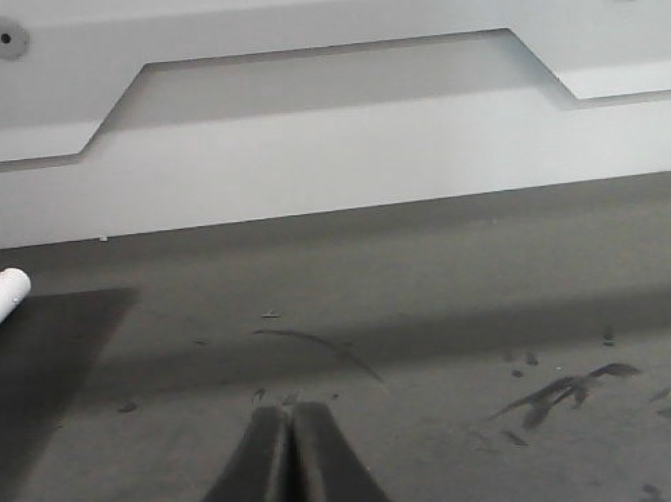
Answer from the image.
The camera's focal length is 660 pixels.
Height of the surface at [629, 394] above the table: 0mm
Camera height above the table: 265mm
